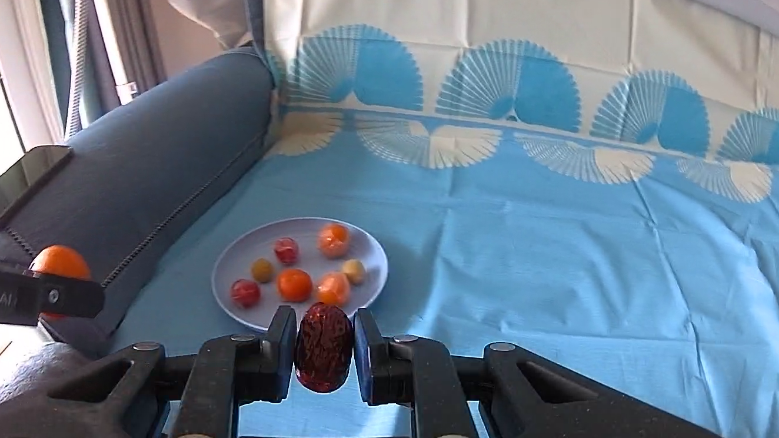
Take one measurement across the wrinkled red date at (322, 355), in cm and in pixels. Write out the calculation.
Actual size ≈ 2.6 cm
Endpoints: (315, 391), (332, 305)
Size in the image = √((332 − 315)² + (391 − 305)²) = 88 px
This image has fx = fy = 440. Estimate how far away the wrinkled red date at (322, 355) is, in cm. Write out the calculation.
Distance from the camera = focal length × actual size ÷ size in the image = 440 × 2.6 ÷ 88 = 13.0 cm
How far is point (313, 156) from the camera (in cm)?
77.6
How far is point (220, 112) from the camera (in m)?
0.702
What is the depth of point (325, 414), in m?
0.362
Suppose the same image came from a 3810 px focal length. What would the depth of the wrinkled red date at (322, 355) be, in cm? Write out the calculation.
Distance from the camera = focal length × actual size ÷ size in the image = 3810 × 2.6 ÷ 88 = 112.6 cm
